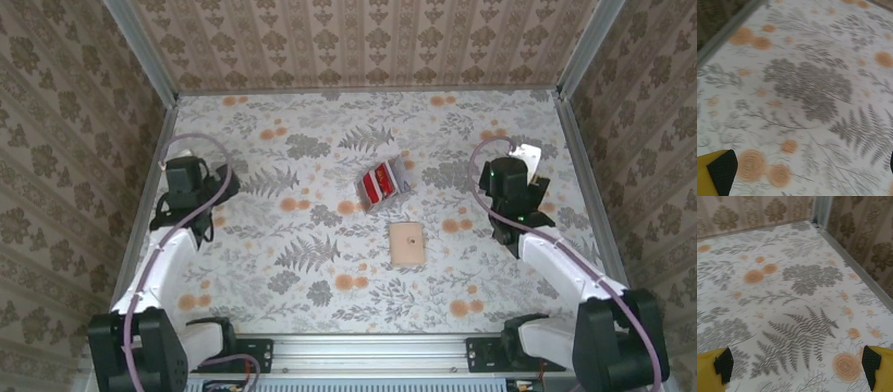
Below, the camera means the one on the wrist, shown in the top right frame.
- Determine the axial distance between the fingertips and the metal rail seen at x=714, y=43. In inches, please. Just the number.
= 8.6
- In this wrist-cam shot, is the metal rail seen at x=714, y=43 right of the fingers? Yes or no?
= No
